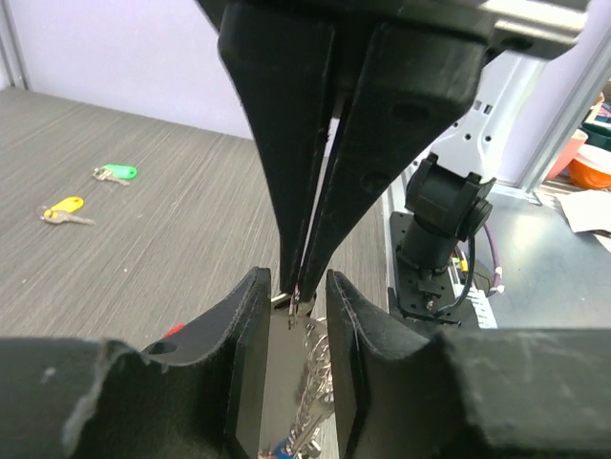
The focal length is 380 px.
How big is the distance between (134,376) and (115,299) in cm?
37.3

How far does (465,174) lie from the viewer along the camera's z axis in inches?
14.82

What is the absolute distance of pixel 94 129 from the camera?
2.027 ft

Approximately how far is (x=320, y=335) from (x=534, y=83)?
32.0cm

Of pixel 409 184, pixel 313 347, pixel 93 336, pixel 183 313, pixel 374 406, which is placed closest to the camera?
pixel 374 406

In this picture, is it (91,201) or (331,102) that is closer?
(331,102)

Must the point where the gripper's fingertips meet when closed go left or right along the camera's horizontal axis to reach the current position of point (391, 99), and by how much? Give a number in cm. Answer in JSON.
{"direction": "right", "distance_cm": 2.0}

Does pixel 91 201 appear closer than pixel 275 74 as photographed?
No

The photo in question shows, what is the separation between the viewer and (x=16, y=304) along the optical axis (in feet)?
1.12

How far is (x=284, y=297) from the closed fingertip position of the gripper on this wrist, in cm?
1.6

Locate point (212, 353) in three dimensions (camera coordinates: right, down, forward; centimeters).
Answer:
(-1.5, 2.0, 6.2)

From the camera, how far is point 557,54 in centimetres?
7.7

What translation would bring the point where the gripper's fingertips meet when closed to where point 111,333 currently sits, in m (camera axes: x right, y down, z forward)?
(-0.173, 0.074, 0.187)

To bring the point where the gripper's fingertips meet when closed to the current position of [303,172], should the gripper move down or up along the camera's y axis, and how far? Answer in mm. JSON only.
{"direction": "up", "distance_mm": 35}

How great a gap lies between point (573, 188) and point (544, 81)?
0.852ft

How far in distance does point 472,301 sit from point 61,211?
0.51 meters

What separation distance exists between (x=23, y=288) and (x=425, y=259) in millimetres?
429

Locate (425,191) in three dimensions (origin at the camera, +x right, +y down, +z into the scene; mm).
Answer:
(128, -43, 402)

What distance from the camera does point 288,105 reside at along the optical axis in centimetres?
8.4

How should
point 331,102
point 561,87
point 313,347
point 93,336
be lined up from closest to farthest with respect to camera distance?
point 331,102, point 313,347, point 93,336, point 561,87

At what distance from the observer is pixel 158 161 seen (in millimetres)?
576

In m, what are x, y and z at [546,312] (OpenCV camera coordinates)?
(0.299, 0.100, 0.462)

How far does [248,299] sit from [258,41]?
68 millimetres

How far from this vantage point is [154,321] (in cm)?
35.4

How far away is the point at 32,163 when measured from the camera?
20.19 inches

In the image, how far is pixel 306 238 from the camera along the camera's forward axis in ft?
0.47

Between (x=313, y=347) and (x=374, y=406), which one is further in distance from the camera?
(x=313, y=347)
